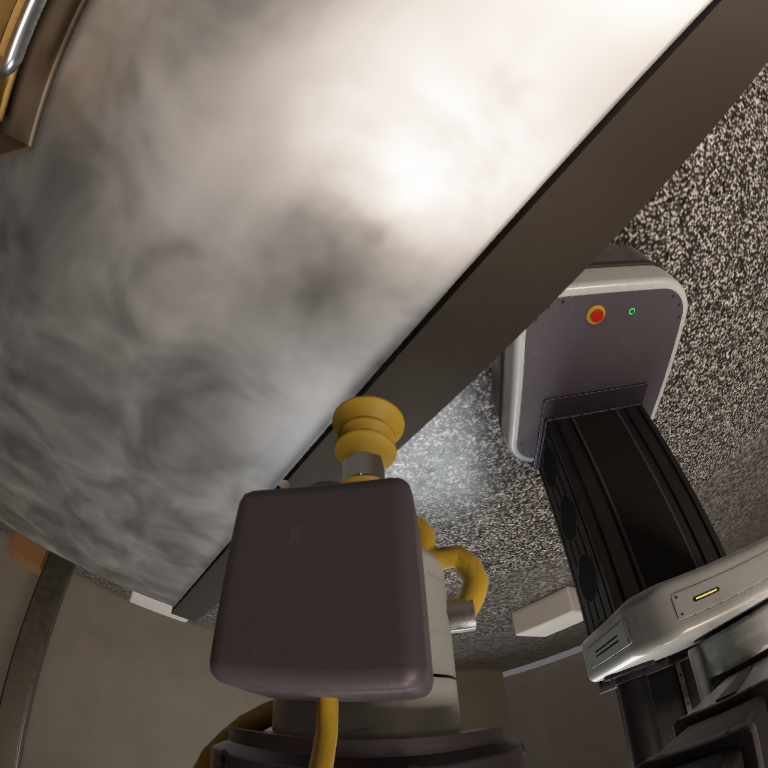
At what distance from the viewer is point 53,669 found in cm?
180.8

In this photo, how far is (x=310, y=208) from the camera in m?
0.133

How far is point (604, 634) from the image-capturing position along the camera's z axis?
1.490ft

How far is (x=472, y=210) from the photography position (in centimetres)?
13.4

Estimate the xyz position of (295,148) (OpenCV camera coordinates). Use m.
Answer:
(-0.031, -0.082, 0.119)

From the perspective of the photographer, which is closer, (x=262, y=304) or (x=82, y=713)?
(x=262, y=304)

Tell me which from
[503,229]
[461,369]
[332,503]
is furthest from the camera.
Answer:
[461,369]

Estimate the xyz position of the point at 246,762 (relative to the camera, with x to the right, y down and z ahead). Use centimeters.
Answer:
(-2.1, 5.9, 3.9)

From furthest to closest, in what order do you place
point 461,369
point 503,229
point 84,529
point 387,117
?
1. point 84,529
2. point 461,369
3. point 503,229
4. point 387,117

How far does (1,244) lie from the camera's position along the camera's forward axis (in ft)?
0.408

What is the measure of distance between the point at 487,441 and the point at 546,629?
2193 millimetres

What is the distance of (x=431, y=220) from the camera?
0.137 metres

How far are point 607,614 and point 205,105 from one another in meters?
0.879

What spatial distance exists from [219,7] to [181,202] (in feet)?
0.251

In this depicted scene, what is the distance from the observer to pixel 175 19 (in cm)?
8.2

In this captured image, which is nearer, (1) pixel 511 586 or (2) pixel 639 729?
(2) pixel 639 729

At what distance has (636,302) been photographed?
754 mm

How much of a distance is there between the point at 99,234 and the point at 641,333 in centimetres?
100.1

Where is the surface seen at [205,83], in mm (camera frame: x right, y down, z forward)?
(-62, -105, 100)

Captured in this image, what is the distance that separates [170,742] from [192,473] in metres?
3.835

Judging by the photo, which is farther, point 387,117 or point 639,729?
point 639,729

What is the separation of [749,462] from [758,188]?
5.727 ft

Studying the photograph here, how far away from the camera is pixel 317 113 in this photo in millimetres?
111
